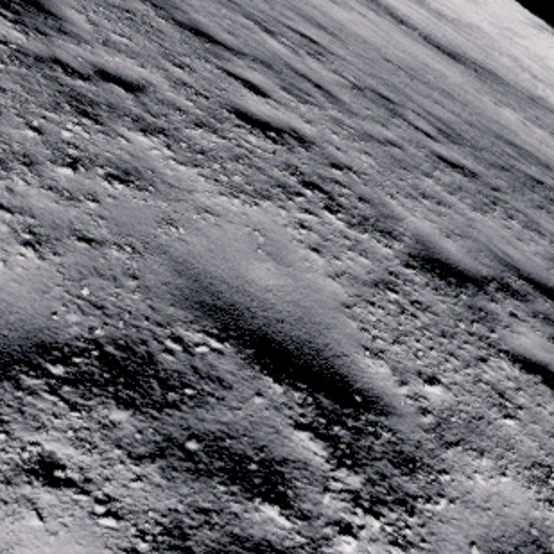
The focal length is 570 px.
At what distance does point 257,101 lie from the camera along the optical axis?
229 inches

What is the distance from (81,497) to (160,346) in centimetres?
76

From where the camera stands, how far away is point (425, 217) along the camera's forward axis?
18.7 ft

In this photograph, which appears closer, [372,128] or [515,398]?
[515,398]

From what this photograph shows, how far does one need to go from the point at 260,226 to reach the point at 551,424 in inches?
90.2

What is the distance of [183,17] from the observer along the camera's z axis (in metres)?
6.93

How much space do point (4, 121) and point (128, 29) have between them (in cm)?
275

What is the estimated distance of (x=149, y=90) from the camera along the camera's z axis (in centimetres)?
458

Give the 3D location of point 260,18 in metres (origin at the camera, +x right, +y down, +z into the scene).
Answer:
(-0.25, -4.42, 9.49)

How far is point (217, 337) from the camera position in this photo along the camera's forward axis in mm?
2709

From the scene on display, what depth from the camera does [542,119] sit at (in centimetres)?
2765

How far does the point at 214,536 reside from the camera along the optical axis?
194cm

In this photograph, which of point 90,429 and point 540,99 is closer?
point 90,429

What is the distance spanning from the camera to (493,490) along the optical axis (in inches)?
113

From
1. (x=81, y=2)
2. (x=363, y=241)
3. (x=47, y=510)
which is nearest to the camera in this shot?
(x=47, y=510)

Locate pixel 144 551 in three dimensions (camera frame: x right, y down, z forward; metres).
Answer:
(-0.38, 0.80, 1.79)

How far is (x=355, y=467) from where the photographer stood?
2515 millimetres

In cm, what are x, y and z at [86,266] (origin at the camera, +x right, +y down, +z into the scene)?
(-84, -6, 263)

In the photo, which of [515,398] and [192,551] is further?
[515,398]

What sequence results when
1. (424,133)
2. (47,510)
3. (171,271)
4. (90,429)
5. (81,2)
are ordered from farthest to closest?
1. (424,133)
2. (81,2)
3. (171,271)
4. (90,429)
5. (47,510)

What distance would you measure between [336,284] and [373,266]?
61 cm

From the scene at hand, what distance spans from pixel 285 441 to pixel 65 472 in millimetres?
895

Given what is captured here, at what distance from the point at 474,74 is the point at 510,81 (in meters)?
16.8
